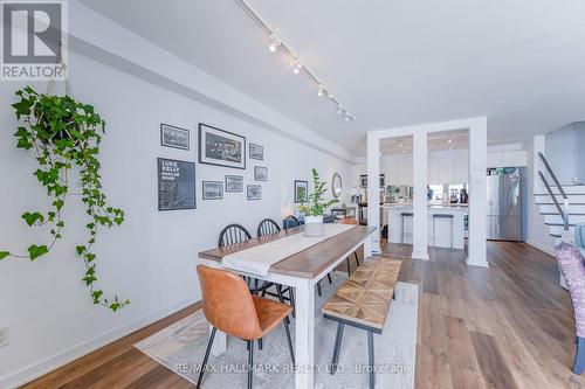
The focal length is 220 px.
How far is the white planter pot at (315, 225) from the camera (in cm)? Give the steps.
Endpoints: (313, 215), (313, 236)
Real size ~ 21.7 cm
Size in pixels = 236 - 215 = 21 px
Depth = focal length * real size / size in pixels = 220 * 21.7 / 21 = 227.3 cm
